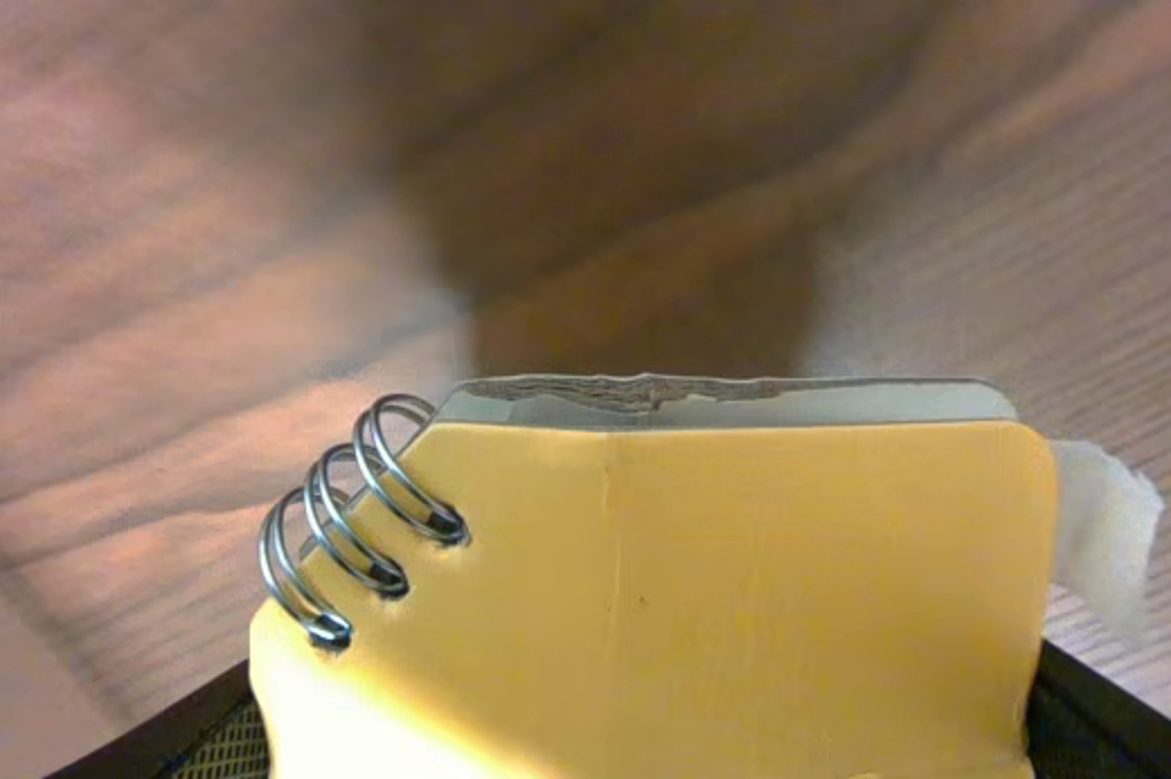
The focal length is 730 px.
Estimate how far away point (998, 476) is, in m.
0.070
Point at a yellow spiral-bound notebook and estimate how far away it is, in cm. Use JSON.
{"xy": [701, 615], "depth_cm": 7.0}
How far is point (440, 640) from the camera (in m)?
0.071
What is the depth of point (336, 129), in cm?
12.8
